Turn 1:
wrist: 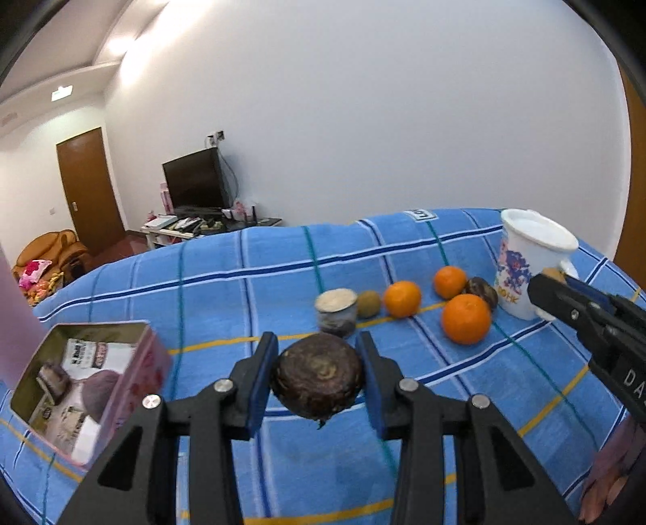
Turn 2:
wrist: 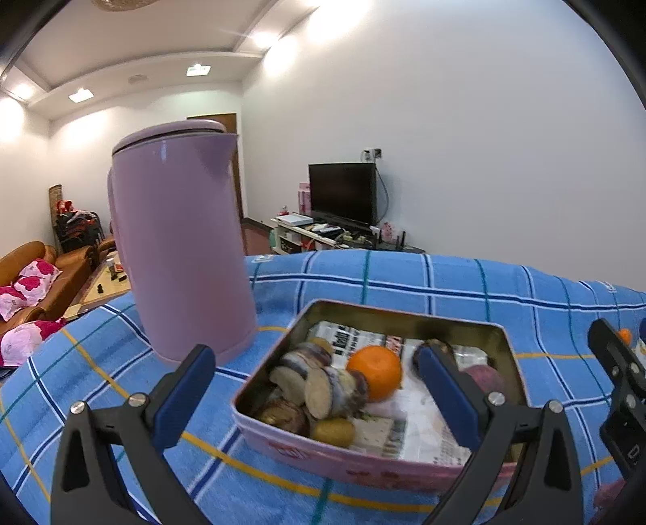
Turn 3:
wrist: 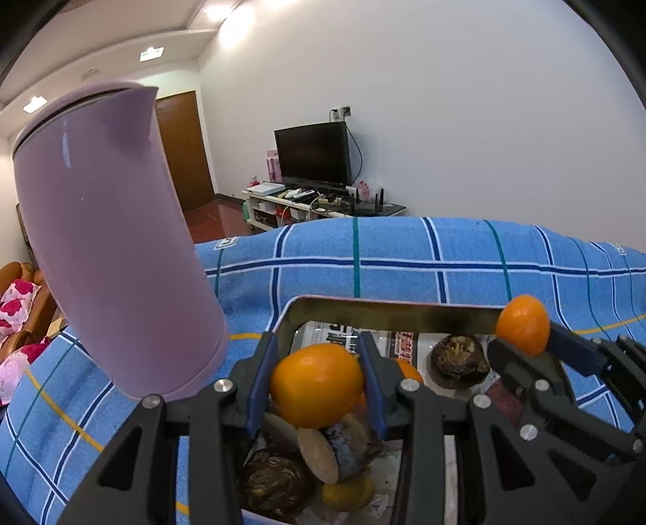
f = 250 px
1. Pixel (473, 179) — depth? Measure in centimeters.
102.8 cm
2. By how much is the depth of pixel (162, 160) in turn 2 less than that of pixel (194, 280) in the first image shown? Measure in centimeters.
11.1 cm
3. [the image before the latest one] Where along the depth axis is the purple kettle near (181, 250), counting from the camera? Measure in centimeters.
18.2 cm
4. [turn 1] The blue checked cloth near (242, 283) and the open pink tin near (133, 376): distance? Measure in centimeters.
15.1 cm
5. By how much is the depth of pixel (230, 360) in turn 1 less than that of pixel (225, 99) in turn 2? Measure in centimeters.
314.0 cm
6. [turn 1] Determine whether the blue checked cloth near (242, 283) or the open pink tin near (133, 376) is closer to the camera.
The open pink tin
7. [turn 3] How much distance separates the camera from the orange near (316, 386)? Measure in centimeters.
8.5 cm
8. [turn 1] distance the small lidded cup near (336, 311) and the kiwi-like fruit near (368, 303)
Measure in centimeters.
4.7 cm
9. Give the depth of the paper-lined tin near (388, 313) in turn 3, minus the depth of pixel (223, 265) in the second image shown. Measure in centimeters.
-3.9 cm
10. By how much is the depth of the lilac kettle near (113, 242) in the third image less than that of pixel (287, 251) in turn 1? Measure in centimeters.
16.8 cm
